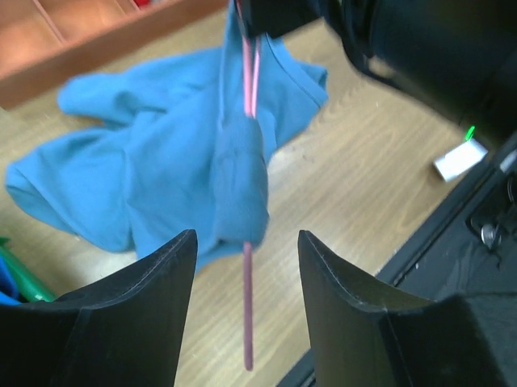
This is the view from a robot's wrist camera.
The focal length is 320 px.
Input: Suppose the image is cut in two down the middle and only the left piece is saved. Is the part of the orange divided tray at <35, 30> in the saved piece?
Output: Yes.
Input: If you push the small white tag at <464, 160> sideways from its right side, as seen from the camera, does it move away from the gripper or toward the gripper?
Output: Toward the gripper.
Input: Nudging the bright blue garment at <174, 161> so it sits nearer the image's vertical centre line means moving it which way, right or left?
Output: Right.
